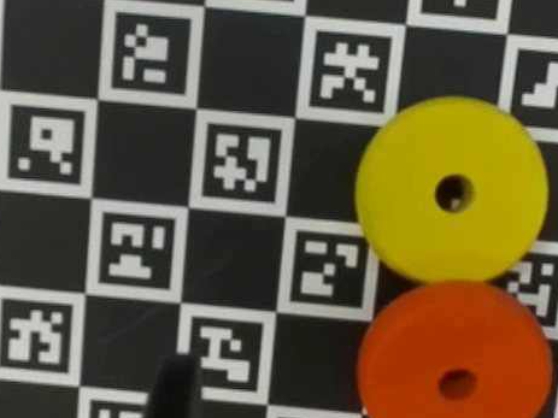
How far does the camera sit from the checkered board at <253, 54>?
approx. 17.7 cm
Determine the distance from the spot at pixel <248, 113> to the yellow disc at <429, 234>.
approx. 4.3 cm
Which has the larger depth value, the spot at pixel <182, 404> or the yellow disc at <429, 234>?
the yellow disc at <429, 234>
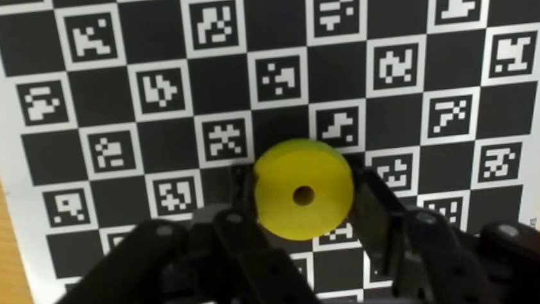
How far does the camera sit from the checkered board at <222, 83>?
approx. 15.6 cm
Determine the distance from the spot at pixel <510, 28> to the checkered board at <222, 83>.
approx. 9.7 cm
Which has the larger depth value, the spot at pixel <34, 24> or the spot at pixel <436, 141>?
the spot at pixel <436, 141>
